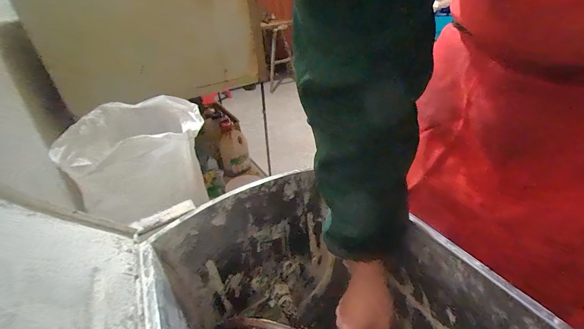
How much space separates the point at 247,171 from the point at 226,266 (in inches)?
39.37

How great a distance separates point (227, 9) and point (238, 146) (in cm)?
64.9

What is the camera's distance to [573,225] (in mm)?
332

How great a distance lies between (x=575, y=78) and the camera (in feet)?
0.918

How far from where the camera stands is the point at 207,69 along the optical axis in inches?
41.62

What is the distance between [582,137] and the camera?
0.968ft

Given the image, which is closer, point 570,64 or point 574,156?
point 570,64

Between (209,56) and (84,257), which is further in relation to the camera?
(209,56)

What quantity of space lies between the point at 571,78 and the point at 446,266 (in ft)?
0.792

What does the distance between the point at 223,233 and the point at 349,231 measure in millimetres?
195

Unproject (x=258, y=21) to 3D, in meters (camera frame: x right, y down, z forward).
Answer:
(-0.128, -0.537, 1.010)

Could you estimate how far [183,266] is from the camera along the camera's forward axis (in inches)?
16.07

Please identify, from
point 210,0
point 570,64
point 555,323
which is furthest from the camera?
point 210,0

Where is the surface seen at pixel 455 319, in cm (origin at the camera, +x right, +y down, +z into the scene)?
(20.6, 19.5, 33.8)

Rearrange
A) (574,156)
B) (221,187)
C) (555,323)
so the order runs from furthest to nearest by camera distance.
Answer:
(221,187) > (574,156) > (555,323)

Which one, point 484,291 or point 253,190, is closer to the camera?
point 484,291

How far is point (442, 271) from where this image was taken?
328 millimetres

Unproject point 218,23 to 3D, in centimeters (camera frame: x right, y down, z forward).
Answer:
(-27.0, -51.7, 98.6)

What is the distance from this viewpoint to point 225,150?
4.481ft

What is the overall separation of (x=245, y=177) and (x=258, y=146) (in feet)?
0.663

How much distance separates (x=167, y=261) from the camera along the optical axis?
38.8 cm

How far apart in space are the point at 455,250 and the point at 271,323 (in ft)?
0.826

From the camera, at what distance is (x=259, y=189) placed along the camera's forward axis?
41.6 cm
